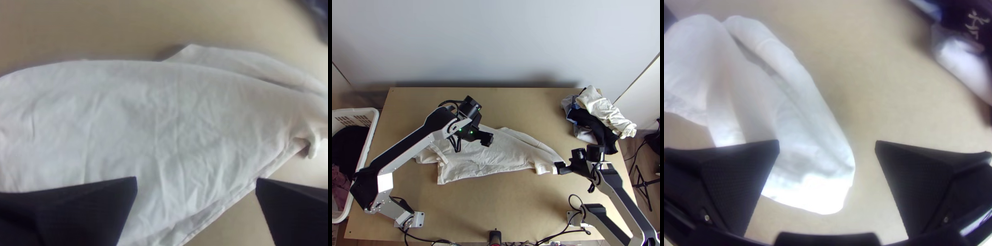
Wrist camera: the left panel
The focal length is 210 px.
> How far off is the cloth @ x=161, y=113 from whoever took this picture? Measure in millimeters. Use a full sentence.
The cloth @ x=161, y=113 is at a depth of 239 millimeters.
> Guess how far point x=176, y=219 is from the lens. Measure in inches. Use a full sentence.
In camera coordinates, point x=176, y=219 has a depth of 8.1 inches.
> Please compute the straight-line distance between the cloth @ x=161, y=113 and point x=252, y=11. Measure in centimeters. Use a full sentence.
Measured point to point, the cloth @ x=161, y=113 and point x=252, y=11 are 26.6 centimeters apart.
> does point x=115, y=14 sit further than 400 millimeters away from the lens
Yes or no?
no
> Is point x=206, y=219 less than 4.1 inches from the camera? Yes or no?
no
